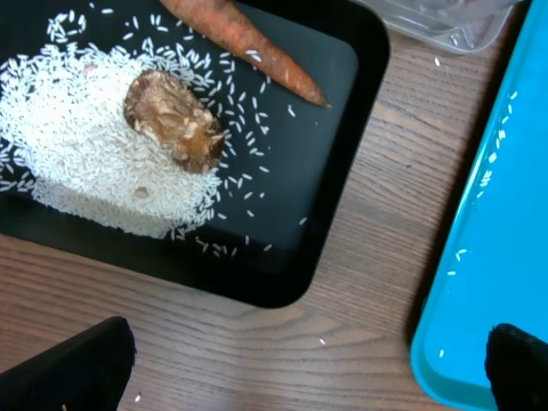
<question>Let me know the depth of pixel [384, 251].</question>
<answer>Pixel [384, 251] sits about 0.267 meters away.</answer>
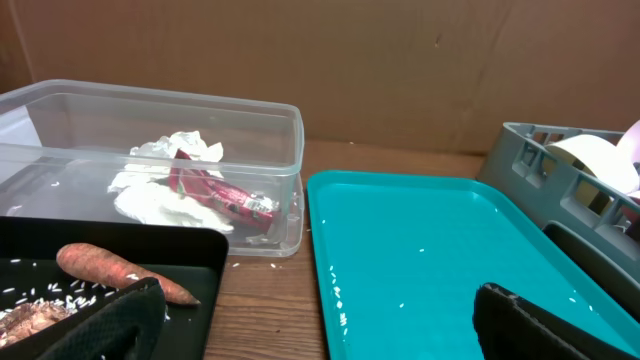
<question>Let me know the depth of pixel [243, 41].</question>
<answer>Pixel [243, 41] sits about 0.526 meters away.</answer>
